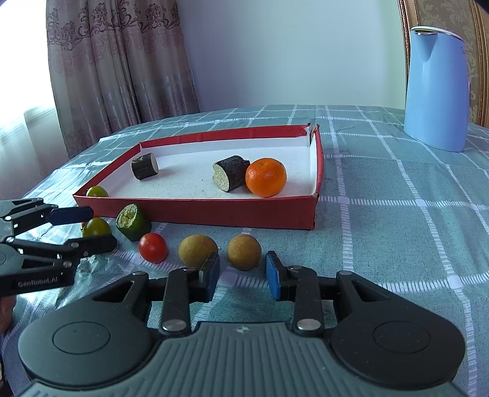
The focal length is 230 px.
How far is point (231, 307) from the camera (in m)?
0.140
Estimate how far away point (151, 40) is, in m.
0.997
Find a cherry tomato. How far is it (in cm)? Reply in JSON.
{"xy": [152, 245], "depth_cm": 18.0}
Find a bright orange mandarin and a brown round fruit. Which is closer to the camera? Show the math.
Bright orange mandarin: at (265, 174), depth ≈ 22.8 cm
Brown round fruit: at (243, 248), depth ≈ 14.9 cm
Depths: 14.9 < 22.8
Closer to the camera: brown round fruit
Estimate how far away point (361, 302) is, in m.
0.063
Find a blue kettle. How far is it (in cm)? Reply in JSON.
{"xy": [432, 127], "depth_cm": 28.9}
